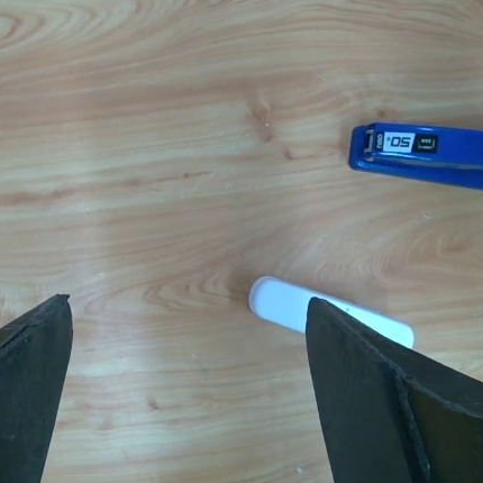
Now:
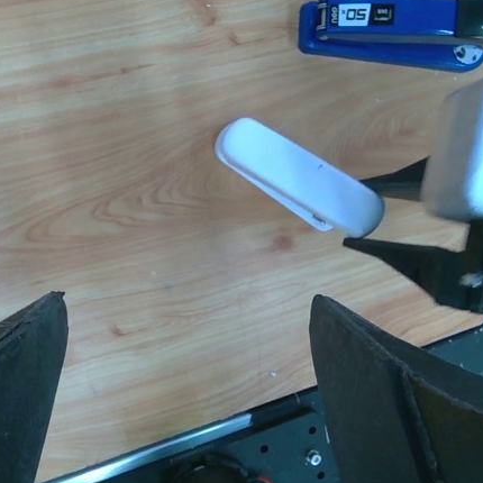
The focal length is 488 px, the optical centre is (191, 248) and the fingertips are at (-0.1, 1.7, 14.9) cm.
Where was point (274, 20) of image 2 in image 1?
[327, 140]
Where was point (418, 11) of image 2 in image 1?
[462, 143]
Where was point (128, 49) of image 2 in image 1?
[192, 158]
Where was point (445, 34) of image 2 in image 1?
out of view
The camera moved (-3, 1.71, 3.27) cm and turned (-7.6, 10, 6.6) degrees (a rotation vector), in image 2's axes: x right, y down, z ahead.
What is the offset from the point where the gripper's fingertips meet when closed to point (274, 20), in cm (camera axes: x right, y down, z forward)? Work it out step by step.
Match in image 1: (327, 140)
Lens distortion: small
Without the rotation = (327, 140) rotated by (7.6, -10, -6.6) degrees = (225, 64)
Parallax in x = 225 - 274 = -49 px
Pixels from centre = 225 - 191 = 34 px
Depth = (focal length * move right - pixels from centre * move ahead) / parallax = (488 * (-3) - 34 * 3.27) / (-49) = (-1464 - 111.18) / (-49) = -1575.18 / (-49) = 32.1 cm
Right of the camera: about 5.5 cm
Down from the camera: about -15.1 cm
From the fingertips = (right, down, depth) - fingertips = (5.5, -15.1, 32.1) - (-0.1, 1.7, 14.9) = (5.6, -16.8, 17.2) cm
Between the fingers? no
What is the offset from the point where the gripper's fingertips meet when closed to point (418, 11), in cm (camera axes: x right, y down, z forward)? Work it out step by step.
Match in image 1: (462, 143)
Lens distortion: small
Without the rotation = (462, 143) rotated by (7.6, -10, -6.6) degrees = (351, 58)
Parallax in x = 351 - 418 = -67 px
Pixels from centre = 351 - 191 = 160 px
Depth = (focal length * move right - pixels from centre * move ahead) / parallax = (488 * (-3) - 160 * 3.27) / (-67) = (-1464 - 523.2) / (-67) = -1987.2 / (-67) = 29.7 cm
Right of the camera: about 13.9 cm
Down from the camera: about -14.6 cm
From the fingertips = (right, down, depth) - fingertips = (13.9, -14.6, 29.7) - (-0.1, 1.7, 14.9) = (14.0, -16.3, 14.8) cm
Between the fingers? no
